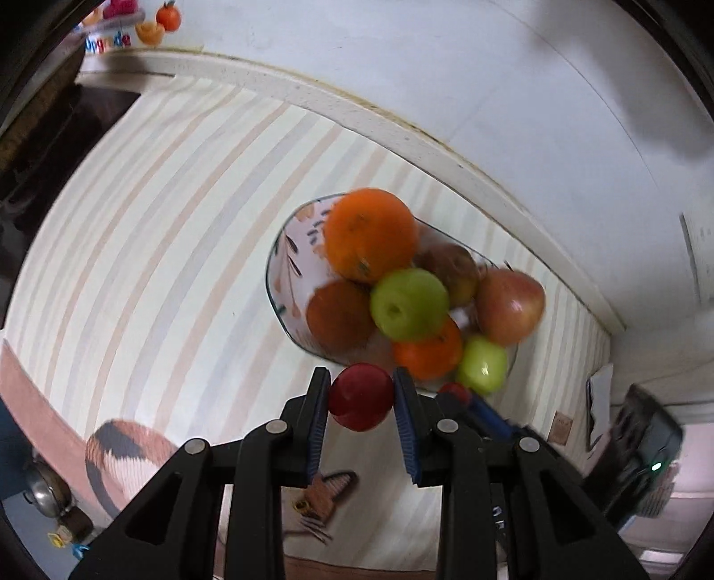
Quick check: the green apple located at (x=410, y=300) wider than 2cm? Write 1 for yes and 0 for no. 1
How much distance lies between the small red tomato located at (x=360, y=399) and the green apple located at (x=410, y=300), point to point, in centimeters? 8.0cm
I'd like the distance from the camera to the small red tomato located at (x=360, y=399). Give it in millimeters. 105mm
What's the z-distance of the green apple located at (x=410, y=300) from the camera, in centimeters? 16.7cm
